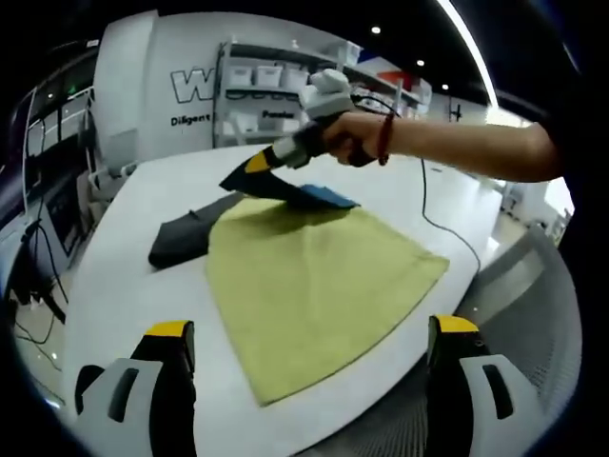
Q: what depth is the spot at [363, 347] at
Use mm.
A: 182 millimeters
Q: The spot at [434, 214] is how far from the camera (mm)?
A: 500 millimeters
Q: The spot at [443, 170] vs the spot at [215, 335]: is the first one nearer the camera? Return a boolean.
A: false
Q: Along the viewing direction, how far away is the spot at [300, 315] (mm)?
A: 213 millimeters
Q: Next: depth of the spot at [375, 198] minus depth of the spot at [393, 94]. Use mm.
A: -2744 millimeters
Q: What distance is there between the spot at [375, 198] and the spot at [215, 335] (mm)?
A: 502 millimeters
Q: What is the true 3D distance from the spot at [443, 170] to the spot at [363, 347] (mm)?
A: 1573 millimeters
